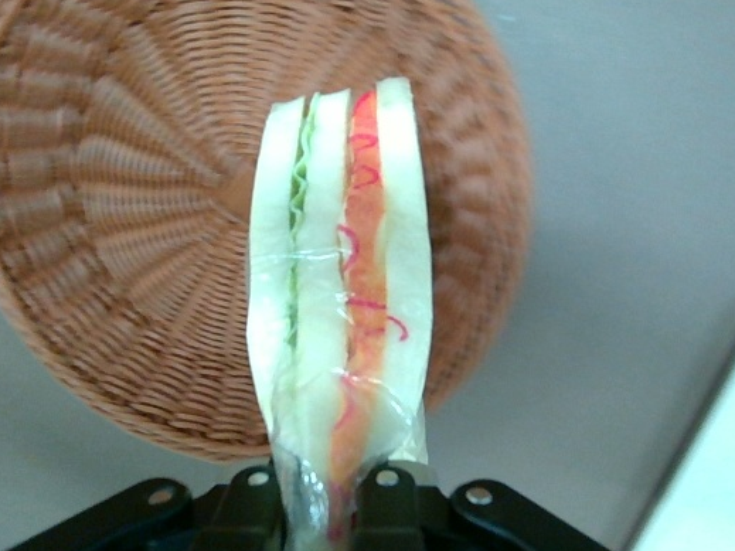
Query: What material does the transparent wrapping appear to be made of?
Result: Clear plastic
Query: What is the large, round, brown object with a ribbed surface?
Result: A woven basket
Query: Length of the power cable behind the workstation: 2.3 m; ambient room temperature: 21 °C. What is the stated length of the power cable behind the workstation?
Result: The stated length of the power cable is 2.3 m.
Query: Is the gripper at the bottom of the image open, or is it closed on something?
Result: Closed on an item
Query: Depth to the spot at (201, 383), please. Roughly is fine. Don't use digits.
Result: Thirty-three centimetres.
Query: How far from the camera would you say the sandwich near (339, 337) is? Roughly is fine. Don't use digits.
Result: Fourteen centimetres.
